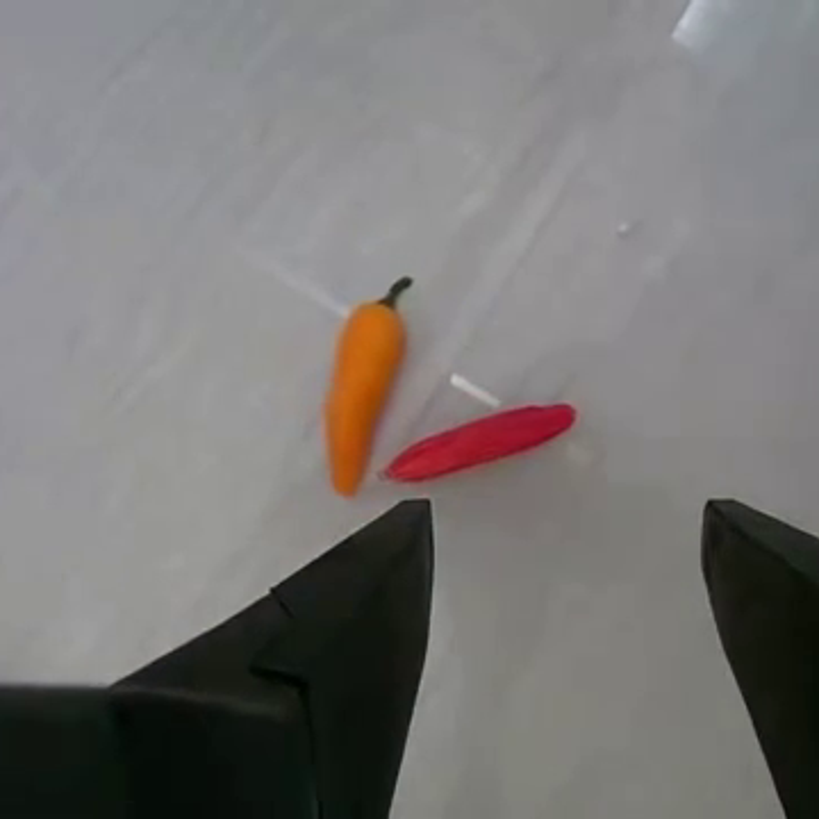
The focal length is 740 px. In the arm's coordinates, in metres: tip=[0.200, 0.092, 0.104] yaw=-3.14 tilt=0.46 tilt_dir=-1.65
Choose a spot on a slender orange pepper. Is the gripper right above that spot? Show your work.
Slender orange pepper: pixel (374, 333)
Where the gripper would land: (526, 522)
Error right in the picture ≈ -0.044 m
Error up in the picture ≈ 0.054 m
Picture right, in the arm's axes = (cos(yaw), sin(yaw)) = (cos(-3.14), sin(-3.14)) = (-1.000, -0.002)
Picture up, in the arm's axes = (-sin(yaw), cos(yaw)) = (0.002, -1.000)
Move = error right × picture right + error up × picture up = -0.044 × (-1.000, -0.002) + 0.054 × (0.002, -1.000) = (0.044, -0.054) m
New position = tip + move = (0.200, 0.092) + (0.044, -0.054) = (0.244, 0.038) m
Distance to move = √(0.044² + (-0.054)²) = 0.070 m
Lined up (within 0.02 m)? 0.070 ≥ 0.02, so no
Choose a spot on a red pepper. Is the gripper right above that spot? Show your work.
Red pepper: pixel (510, 431)
Where the gripper would land: (526, 522)
Error right in the picture ≈ -0.005 m
Error up in the picture ≈ 0.027 m
Picture right, in the arm's axes = (cos(yaw), sin(yaw)) = (cos(-3.14), sin(-3.14)) = (-1.000, -0.002)
Picture up, in the arm's axes = (-sin(yaw), cos(yaw)) = (0.002, -1.000)
Move = error right × picture right + error up × picture up = -0.005 × (-1.000, -0.002) + 0.027 × (0.002, -1.000) = (0.005, -0.027) m
New position = tip + move = (0.200, 0.092) + (0.005, -0.027) = (0.205, 0.065) m
Distance to move = √(0.005² + (-0.027)²) = 0.027 m
Lined up (within 0.02 m)? 0.027 ≥ 0.02, so no
